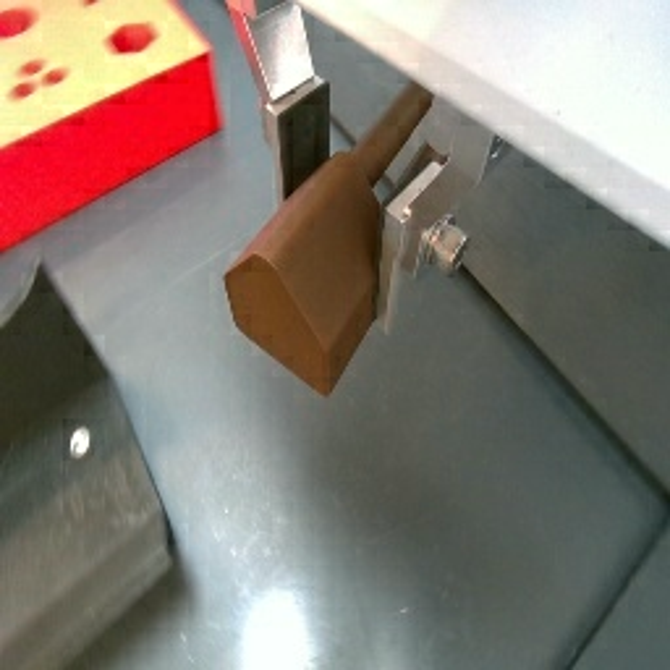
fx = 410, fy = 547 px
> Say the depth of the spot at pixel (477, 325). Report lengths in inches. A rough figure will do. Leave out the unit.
10
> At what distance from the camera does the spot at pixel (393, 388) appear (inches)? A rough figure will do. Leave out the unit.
9
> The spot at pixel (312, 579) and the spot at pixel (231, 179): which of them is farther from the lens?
spot at pixel (231, 179)
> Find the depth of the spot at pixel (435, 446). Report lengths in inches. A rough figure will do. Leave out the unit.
9
